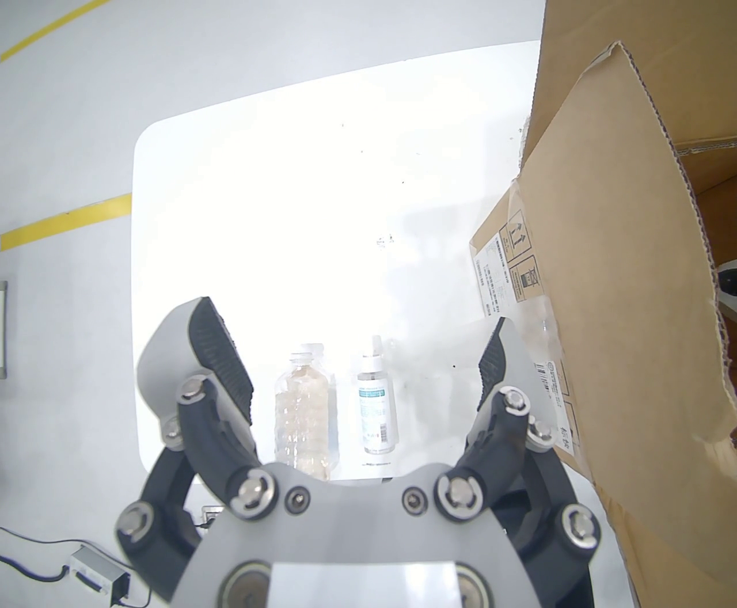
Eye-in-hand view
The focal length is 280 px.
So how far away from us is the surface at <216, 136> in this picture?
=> 43.8 cm.
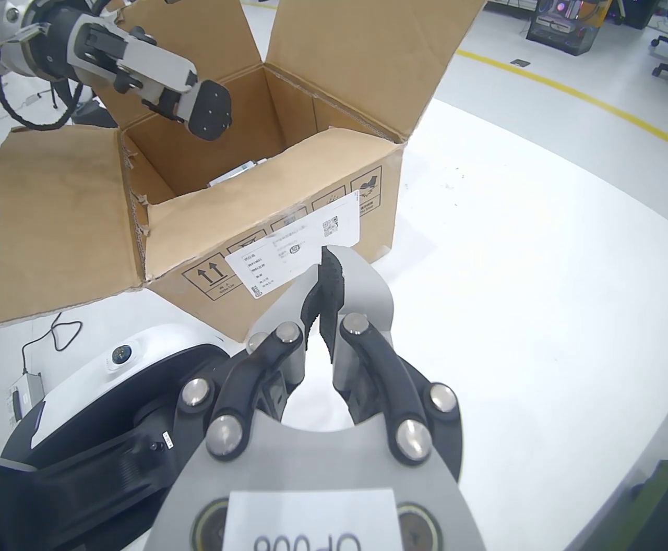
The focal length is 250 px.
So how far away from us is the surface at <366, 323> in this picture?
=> 8.4 cm.
